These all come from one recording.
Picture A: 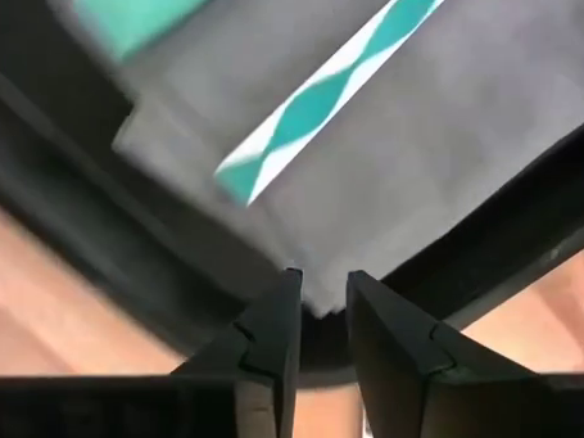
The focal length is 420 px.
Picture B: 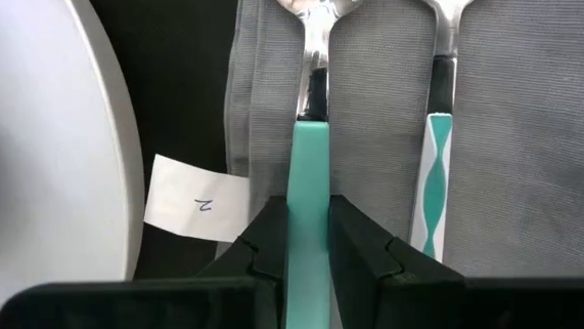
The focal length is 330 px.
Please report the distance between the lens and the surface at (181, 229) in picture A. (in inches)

5.9 inches

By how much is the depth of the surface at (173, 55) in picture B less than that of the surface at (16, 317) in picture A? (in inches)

2.1 inches

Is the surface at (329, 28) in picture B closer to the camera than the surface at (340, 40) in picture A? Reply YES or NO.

YES

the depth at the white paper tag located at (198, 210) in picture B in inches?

4.5 inches

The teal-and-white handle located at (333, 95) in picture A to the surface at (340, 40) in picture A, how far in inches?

0.7 inches

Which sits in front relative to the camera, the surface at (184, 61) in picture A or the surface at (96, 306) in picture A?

the surface at (184, 61) in picture A

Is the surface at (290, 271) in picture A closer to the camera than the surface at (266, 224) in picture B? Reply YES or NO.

NO

